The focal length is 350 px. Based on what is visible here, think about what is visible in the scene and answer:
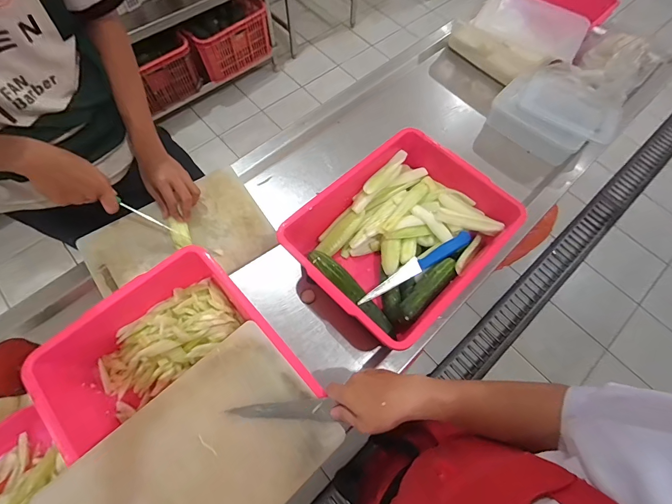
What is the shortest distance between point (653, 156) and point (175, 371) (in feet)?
8.512

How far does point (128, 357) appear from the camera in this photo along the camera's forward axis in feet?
2.078

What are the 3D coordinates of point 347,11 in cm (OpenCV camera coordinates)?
(8.1, -158.9, 225.4)

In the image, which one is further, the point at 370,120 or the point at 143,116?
the point at 370,120

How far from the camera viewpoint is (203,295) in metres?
0.665

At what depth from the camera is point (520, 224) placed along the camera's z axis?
0.655m

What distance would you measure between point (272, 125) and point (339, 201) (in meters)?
1.450

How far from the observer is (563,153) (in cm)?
83.7

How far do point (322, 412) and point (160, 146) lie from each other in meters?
0.612

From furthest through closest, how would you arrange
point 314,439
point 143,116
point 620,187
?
point 620,187 > point 143,116 > point 314,439

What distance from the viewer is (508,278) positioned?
1.640 meters

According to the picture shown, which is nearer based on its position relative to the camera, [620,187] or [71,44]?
[71,44]

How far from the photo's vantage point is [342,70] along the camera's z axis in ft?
7.096

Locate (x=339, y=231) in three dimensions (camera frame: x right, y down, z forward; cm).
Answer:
(0.8, -4.4, 73.7)

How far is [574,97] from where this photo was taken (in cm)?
85.9

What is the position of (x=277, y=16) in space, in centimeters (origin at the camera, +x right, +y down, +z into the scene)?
(-32.2, -131.5, 192.2)

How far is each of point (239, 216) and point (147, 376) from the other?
0.353m

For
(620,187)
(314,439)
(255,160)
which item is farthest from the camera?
(620,187)

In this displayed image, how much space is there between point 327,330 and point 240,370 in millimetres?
207

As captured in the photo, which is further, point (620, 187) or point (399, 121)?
point (620, 187)

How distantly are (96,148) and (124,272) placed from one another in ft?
0.834

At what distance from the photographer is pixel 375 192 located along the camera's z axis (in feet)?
2.410

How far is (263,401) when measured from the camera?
513 millimetres
